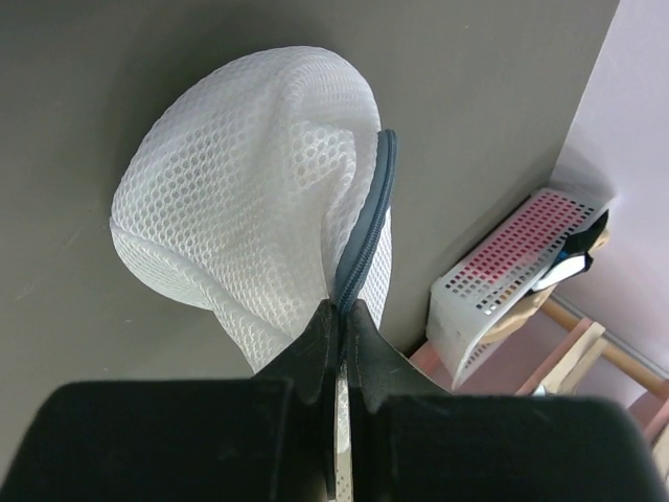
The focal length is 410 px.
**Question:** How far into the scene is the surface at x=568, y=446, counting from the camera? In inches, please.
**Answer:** 1.2 in.

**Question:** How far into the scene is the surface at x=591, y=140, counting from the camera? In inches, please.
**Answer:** 22.9 in.

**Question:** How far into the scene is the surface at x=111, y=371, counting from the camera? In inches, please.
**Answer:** 10.2 in.

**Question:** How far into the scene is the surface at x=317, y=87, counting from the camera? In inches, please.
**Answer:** 6.9 in.

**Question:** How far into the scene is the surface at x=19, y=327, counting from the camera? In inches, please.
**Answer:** 7.8 in.

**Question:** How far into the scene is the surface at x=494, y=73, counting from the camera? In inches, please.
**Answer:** 13.9 in.

